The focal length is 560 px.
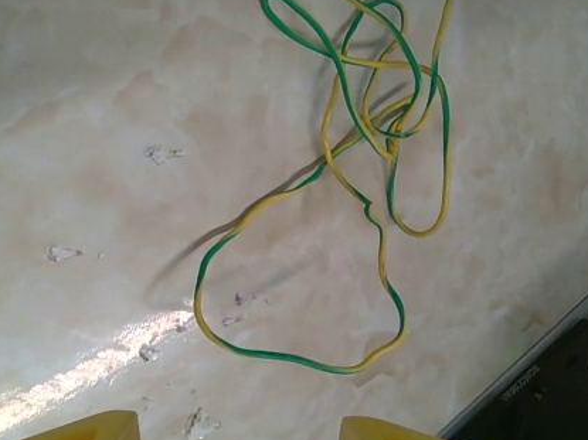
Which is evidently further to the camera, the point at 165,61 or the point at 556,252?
the point at 556,252

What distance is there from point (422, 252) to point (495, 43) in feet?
0.43

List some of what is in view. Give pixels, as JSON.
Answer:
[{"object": "cables", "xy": [404, 120]}]

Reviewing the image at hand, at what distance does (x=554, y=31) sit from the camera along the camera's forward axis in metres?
0.38

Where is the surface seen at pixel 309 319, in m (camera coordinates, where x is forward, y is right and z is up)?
(0.265, 0.007, -0.047)

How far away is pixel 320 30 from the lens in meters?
0.25

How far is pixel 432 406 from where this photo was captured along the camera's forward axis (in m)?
0.33

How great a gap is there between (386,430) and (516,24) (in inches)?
12.76

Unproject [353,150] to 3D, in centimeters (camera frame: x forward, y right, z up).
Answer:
(27.2, 2.8, 3.3)

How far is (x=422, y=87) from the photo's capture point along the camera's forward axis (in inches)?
11.85

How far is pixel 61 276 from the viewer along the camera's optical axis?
18.7cm

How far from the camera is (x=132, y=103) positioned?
7.82 inches

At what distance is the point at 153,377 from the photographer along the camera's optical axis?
0.702ft

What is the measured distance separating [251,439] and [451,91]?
0.688 ft

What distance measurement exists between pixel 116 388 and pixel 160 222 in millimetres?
65

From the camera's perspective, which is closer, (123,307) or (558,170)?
(123,307)

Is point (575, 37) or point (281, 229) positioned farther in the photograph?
point (575, 37)

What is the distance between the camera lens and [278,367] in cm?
25.5
